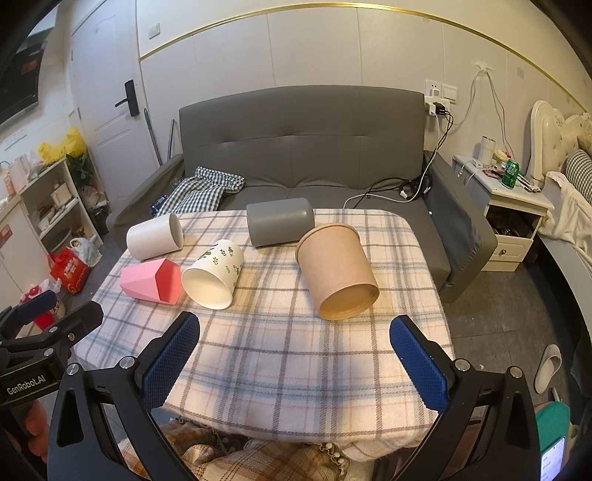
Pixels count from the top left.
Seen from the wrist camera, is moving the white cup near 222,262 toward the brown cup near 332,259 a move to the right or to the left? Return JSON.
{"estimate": "right"}
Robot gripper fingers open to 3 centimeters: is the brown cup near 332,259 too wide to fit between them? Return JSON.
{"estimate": true}
